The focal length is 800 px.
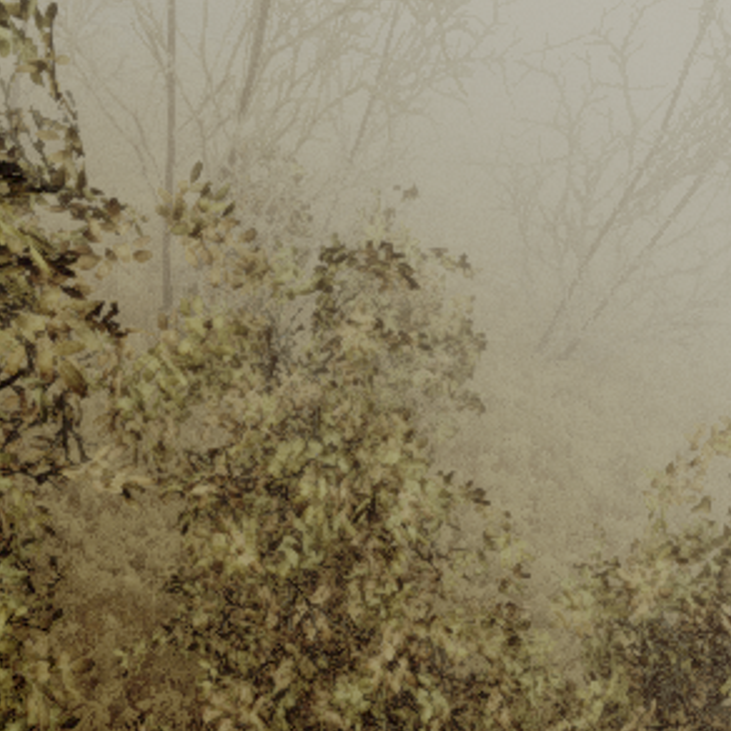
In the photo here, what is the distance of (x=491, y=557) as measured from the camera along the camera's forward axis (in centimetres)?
1065

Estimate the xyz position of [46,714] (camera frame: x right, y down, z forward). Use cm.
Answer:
(-180, 195, 442)

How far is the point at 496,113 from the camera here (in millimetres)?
31314

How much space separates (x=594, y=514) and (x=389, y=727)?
7.62 m

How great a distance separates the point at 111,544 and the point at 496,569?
16.5ft

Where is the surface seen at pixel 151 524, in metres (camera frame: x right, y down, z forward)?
(-2.49, 1.83, 9.13)

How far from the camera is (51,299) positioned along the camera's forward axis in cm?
280

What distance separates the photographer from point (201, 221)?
15.1 ft

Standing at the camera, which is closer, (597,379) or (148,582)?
(148,582)

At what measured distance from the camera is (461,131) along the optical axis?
26712 mm

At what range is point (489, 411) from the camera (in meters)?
13.0

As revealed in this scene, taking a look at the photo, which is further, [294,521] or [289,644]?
[289,644]

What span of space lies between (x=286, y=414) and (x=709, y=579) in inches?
125

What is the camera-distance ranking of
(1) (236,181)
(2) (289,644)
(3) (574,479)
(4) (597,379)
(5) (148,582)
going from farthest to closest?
(4) (597,379) → (3) (574,479) → (1) (236,181) → (5) (148,582) → (2) (289,644)

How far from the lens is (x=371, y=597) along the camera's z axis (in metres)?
5.48

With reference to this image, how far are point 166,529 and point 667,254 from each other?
1889 centimetres

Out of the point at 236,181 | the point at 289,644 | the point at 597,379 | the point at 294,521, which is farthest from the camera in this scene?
the point at 597,379

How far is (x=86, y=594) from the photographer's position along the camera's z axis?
8325 millimetres

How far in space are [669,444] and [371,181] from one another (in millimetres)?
7513

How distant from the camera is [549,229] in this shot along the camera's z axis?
48.9 feet

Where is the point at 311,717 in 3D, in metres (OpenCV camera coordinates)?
(-0.41, 2.60, 5.94)

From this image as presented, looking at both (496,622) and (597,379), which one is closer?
(496,622)
